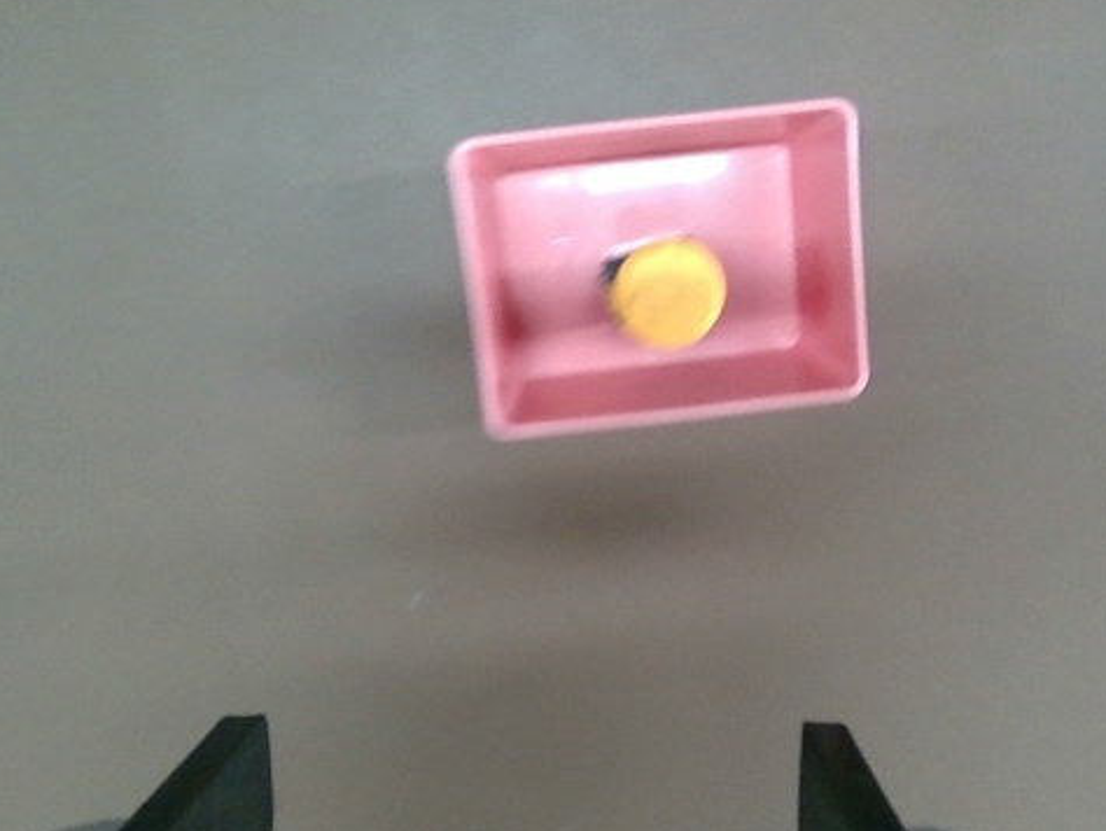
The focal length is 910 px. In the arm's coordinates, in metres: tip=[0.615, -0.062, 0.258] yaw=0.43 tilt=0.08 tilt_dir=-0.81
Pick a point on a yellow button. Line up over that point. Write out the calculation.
Yellow button: pixel (668, 290)
Spot straight below the gripper: (560, 443)
Offset right in the picture ~ 0.041 m
Offset up in the picture ~ 0.073 m
Picture right, in the arm's axes = (cos(yaw), sin(yaw)) = (cos(0.43), sin(0.43)) = (0.909, 0.417)
Picture up, in the arm's axes = (-sin(yaw), cos(yaw)) = (-0.417, 0.909)
Move = offset right * picture right + offset up * picture up = 0.041 * (0.909, 0.417) + 0.073 * (-0.417, 0.909) = (0.007, 0.083) m
Goal = tip + move = (0.615, -0.062) + (0.007, 0.083) = (0.622, 0.021) m
Distance to move = sqrt(0.007**2 + 0.083**2) = 0.083 m
Lined up before moving (within 0.02 m)? 0.083 >= 0.02, so no
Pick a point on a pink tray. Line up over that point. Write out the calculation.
Pink tray: pixel (754, 180)
Spot straight below the gripper: (560, 443)
Offset right in the picture ~ 0.087 m
Offset up in the picture ~ 0.116 m
Picture right, in the arm's axes = (cos(yaw), sin(yaw)) = (cos(0.43), sin(0.43)) = (0.909, 0.417)
Picture up, in the arm's axes = (-sin(yaw), cos(yaw)) = (-0.417, 0.909)
Move = offset right * picture right + offset up * picture up = 0.087 * (0.909, 0.417) + 0.116 * (-0.417, 0.909) = (0.031, 0.142) m
Goal = tip + move = (0.615, -0.062) + (0.031, 0.142) = (0.646, 0.080) m
Distance to move = sqrt(0.031**2 + 0.142**2) = 0.145 m
Lined up before moving (within 0.02 m)? 0.145 >= 0.02, so no
